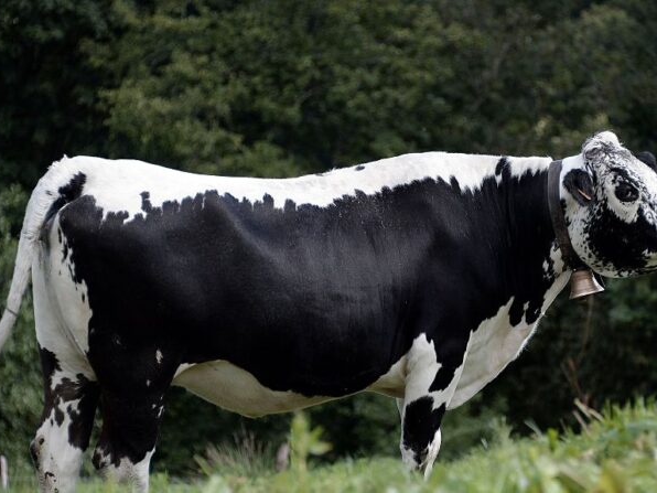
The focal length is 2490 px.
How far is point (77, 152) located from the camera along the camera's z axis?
143 feet

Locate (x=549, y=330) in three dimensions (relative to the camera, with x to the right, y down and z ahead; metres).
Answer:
(4.07, 1.54, 45.87)

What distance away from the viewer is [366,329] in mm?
12569

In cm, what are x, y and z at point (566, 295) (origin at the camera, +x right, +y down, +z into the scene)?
(430, 88, 4515)

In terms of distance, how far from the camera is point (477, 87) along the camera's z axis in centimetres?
4894

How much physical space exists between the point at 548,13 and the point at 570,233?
43.2m

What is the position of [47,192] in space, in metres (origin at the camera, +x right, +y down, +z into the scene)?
(-1.34, -0.26, 11.96)

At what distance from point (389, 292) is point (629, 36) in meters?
42.4

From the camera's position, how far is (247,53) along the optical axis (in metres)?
45.6

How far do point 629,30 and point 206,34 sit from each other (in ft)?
45.2

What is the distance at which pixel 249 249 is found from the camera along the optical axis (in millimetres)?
12020

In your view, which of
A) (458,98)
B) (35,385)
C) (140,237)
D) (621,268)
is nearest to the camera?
(140,237)

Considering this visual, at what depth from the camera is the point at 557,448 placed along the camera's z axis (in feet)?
27.6

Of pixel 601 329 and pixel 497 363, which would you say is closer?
pixel 497 363

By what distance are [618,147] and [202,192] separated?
3012mm

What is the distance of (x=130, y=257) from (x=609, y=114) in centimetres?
3664

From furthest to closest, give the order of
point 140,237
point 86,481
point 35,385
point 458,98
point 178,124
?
1. point 458,98
2. point 178,124
3. point 35,385
4. point 86,481
5. point 140,237

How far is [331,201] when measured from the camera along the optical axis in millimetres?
12954

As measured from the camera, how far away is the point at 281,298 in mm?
12058

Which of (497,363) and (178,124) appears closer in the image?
(497,363)

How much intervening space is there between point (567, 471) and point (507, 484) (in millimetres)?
171

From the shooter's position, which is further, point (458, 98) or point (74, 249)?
point (458, 98)

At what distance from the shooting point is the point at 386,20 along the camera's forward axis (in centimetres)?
4852
